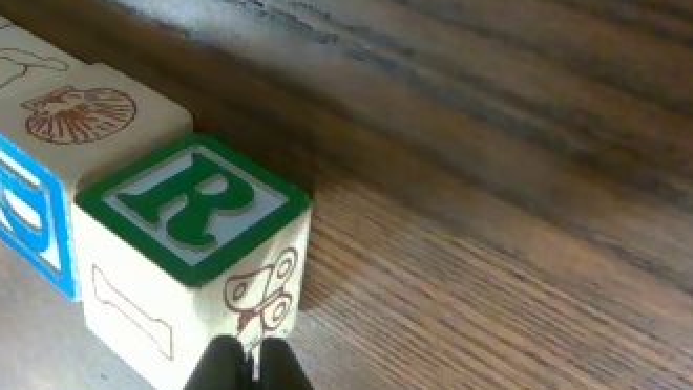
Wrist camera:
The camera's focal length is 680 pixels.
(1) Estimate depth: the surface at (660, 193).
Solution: around 8.3 cm
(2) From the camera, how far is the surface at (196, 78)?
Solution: around 12.2 cm
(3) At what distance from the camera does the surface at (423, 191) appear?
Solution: around 10.3 cm
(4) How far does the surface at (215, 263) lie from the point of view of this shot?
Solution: around 9.9 cm
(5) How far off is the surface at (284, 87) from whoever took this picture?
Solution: around 11.0 cm
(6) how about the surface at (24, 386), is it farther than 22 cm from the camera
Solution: yep
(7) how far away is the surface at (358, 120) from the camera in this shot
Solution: around 10.4 cm
